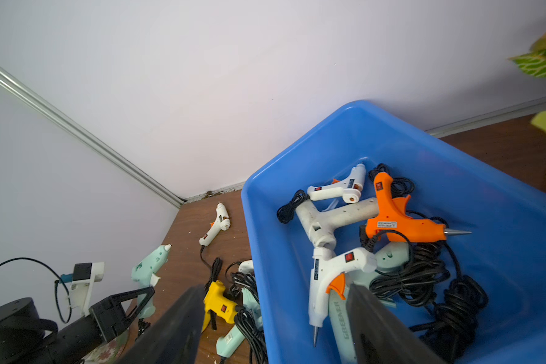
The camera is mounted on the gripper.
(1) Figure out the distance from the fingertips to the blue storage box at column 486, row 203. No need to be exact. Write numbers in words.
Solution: twenty-seven centimetres
